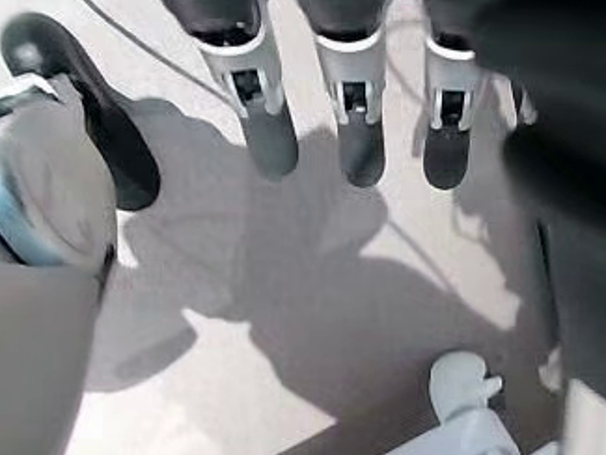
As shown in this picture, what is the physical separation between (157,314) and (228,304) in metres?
0.090

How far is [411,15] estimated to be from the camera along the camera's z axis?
0.723m

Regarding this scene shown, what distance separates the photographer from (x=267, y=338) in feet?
2.645

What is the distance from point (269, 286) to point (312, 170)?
163 mm

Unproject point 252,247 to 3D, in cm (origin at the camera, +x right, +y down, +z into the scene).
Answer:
(-6.5, 2.8, 77.5)

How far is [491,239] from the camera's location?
80.0cm

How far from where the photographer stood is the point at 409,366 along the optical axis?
832 millimetres

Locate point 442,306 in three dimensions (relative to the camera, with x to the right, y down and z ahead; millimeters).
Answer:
(201, 113, 816)

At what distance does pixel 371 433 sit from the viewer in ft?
2.793

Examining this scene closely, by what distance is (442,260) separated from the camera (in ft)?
2.627

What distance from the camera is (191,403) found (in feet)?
2.691

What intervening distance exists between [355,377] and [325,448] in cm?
12.8

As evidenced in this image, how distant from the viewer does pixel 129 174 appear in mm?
674

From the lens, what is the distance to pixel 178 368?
2.646 ft

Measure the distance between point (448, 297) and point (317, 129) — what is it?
293mm

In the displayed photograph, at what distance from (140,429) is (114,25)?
0.506 metres

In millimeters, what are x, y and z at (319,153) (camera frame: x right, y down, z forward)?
(22, -88, 755)

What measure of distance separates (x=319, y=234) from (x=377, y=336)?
17.3 centimetres
